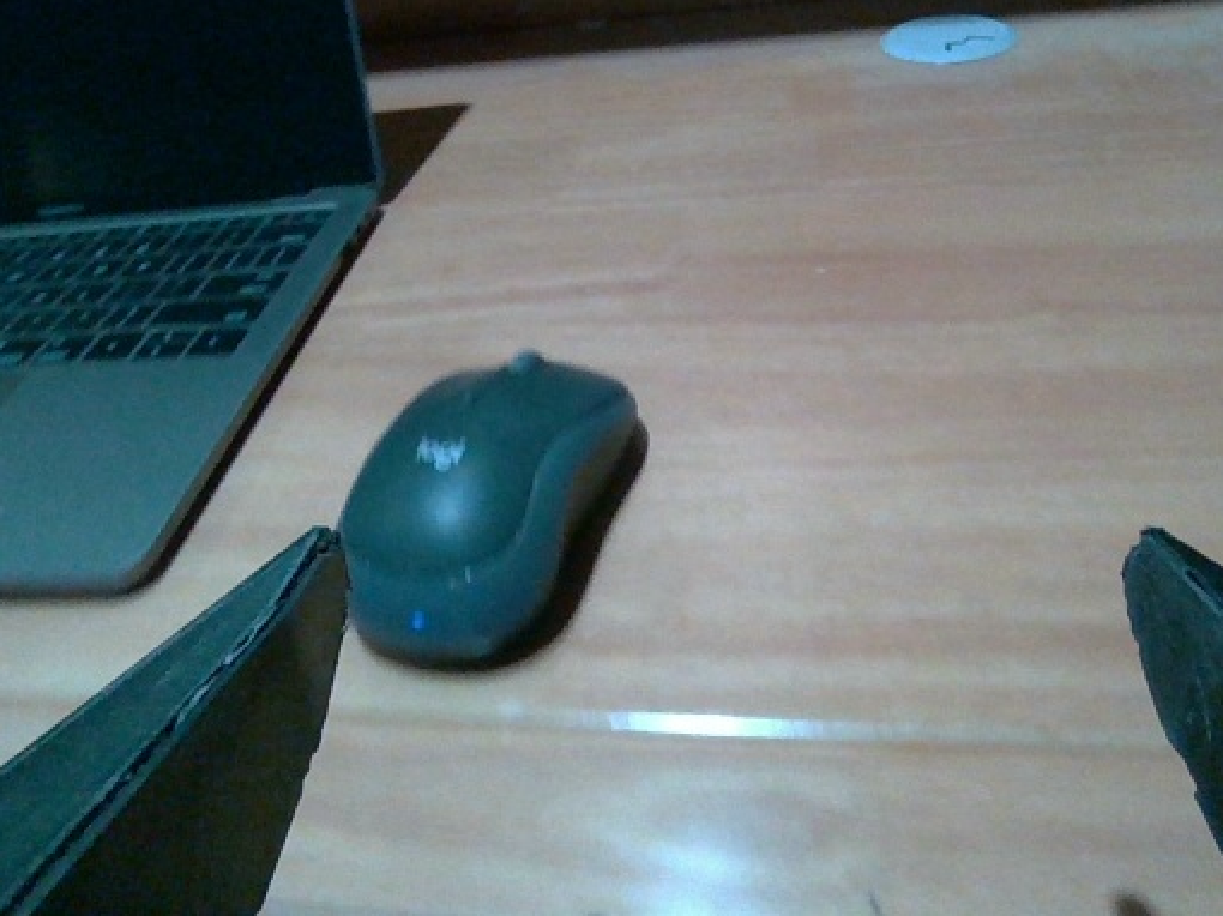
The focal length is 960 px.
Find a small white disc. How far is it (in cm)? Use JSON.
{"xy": [950, 41], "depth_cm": 50.8}
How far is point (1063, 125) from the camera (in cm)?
41.7
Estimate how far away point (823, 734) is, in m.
0.198
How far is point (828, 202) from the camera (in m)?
0.389
